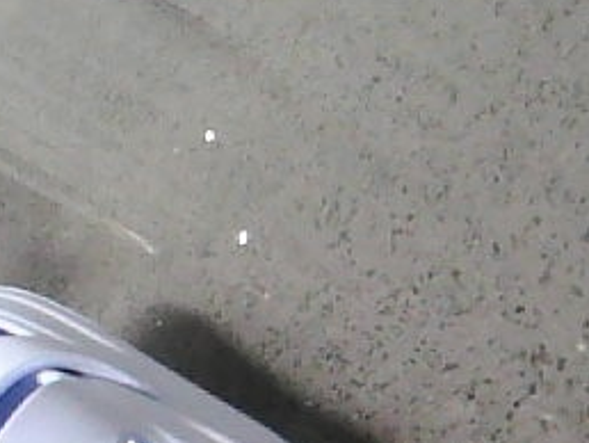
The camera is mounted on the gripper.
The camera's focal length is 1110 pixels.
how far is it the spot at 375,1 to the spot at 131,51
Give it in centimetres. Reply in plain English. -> About 22.6 centimeters, straight-line.
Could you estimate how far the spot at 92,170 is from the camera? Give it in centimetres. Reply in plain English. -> Maybe 59.2 centimeters.
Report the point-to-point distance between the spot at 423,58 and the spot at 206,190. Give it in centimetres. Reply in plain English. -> Looks like 12.2 centimeters.
